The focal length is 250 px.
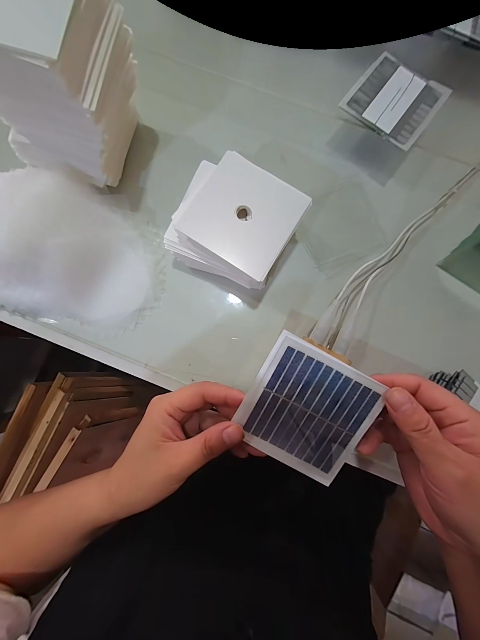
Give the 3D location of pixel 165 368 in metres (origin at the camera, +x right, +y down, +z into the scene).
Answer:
(-0.086, 0.056, 0.288)

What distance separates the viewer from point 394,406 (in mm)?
181

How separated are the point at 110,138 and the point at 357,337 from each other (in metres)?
0.34

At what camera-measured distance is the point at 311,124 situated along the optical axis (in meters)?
0.33

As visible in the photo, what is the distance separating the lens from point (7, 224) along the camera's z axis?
24.0 centimetres

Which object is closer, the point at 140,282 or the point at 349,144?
the point at 140,282

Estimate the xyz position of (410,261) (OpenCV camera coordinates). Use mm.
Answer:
(210, -72, 307)

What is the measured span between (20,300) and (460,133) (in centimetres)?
57.0

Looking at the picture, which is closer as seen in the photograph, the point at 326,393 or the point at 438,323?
the point at 326,393

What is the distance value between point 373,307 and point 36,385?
0.68 metres

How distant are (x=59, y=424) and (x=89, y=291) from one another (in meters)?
0.44

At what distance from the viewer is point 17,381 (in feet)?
2.00

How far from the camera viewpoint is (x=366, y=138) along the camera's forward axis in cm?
33.0

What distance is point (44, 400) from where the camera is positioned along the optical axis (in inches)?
22.50

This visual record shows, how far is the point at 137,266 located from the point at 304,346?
0.21m

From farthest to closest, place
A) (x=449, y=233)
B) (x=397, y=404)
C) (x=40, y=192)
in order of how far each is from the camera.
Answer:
(x=449, y=233) → (x=40, y=192) → (x=397, y=404)

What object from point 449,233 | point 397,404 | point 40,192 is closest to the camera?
point 397,404

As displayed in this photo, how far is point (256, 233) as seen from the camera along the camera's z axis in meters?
0.24

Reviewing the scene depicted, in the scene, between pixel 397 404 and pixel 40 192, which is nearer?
pixel 397 404

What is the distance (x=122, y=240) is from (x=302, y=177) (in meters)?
0.23

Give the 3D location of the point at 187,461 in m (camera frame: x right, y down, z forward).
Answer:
(-0.040, 0.107, 0.189)

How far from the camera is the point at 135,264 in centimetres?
28.7

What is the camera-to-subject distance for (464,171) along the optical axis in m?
0.31
